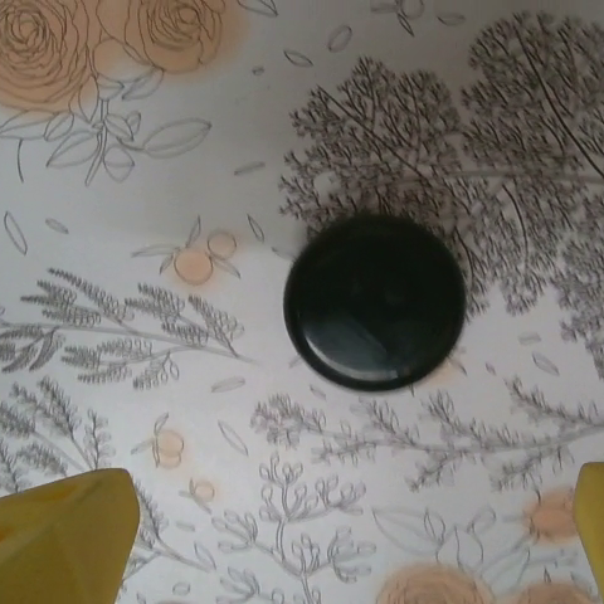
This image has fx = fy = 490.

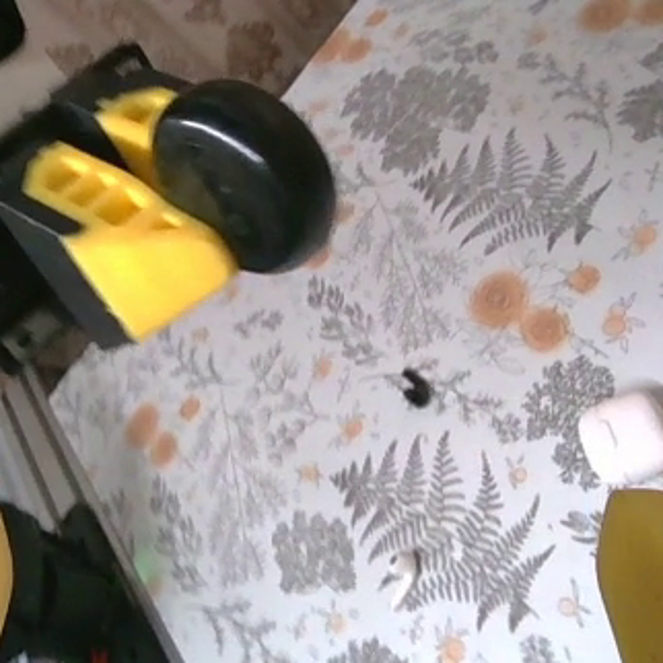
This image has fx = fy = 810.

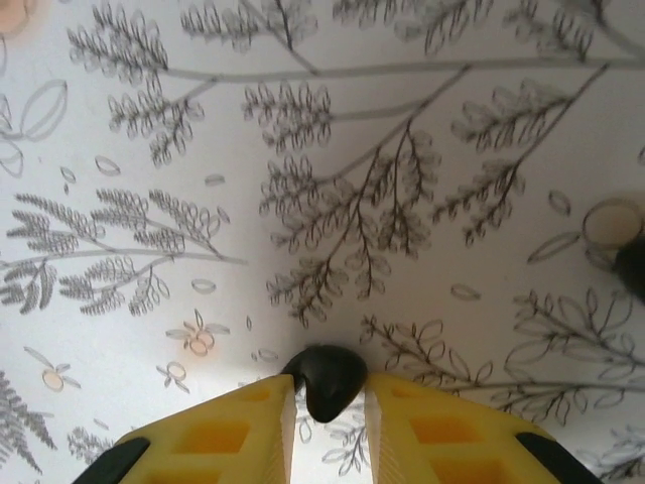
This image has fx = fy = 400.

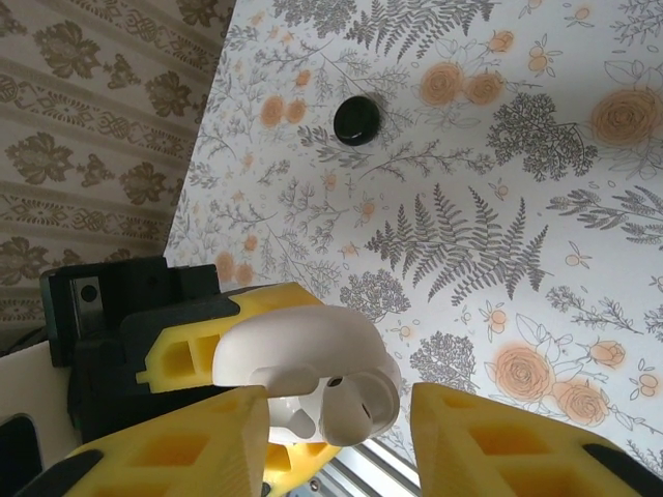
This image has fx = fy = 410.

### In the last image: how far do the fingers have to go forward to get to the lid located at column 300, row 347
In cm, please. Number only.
2.5

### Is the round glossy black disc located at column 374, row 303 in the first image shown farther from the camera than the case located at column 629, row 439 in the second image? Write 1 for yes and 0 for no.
0

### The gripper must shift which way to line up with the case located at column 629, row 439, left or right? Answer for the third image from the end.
right

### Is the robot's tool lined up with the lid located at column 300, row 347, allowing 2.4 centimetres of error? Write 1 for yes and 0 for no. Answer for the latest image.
1

